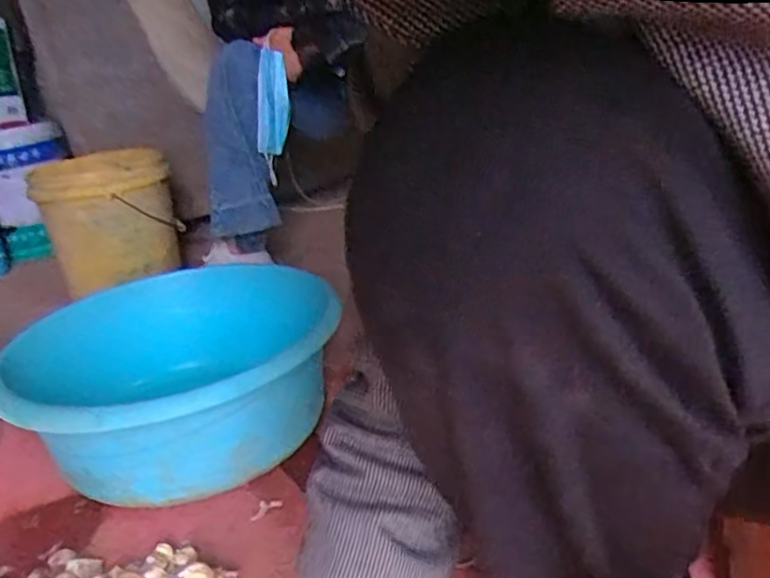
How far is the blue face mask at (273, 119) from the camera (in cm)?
116.5
